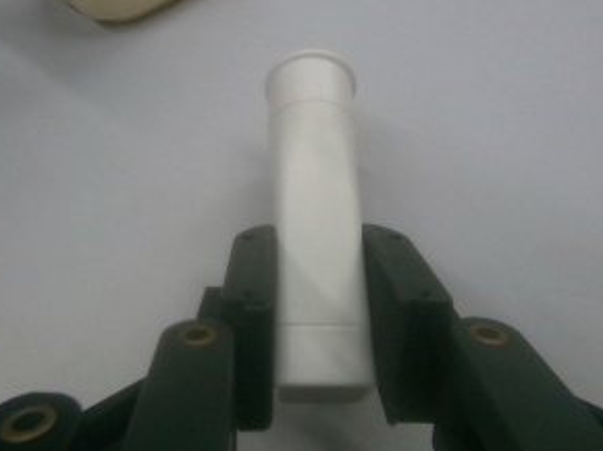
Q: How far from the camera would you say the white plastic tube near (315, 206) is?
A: 0.09m
